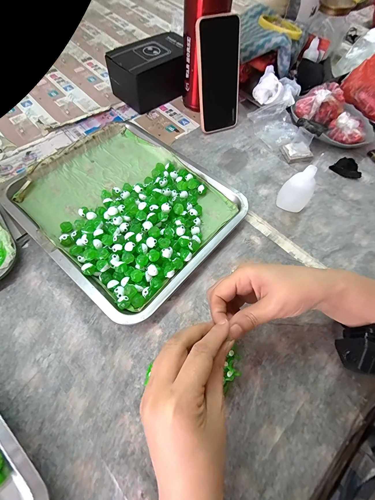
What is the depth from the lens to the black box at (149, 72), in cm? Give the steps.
Edge pixels: (145, 38), (144, 113)
Physical size across the line of sight: about 16.0 cm
Apparent size = sqrt((145 - 144)^2 + (113 - 38)^2) = 75 px
Focal length: about 220 px
Depth = focal length * physical size / apparent size = 220 * 16.0 / 75 = 46.9 cm
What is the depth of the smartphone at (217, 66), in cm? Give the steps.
Edge pixels: (217, 14), (217, 131)
Physical size across the line of sight: about 20.9 cm
Apparent size = 131 - 14 = 117 px
Depth = focal length * physical size / apparent size = 220 * 20.9 / 117 = 39.3 cm
